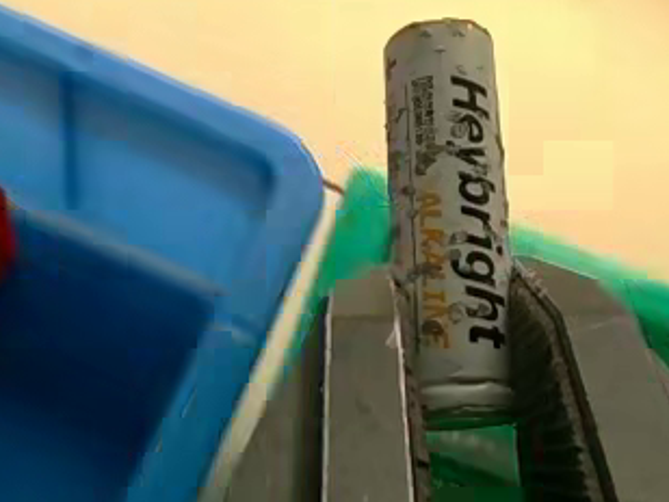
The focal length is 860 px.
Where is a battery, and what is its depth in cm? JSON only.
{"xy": [449, 202], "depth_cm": 10.3}
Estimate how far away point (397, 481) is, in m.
0.061
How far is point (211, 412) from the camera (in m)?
0.150
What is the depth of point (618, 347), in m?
0.073
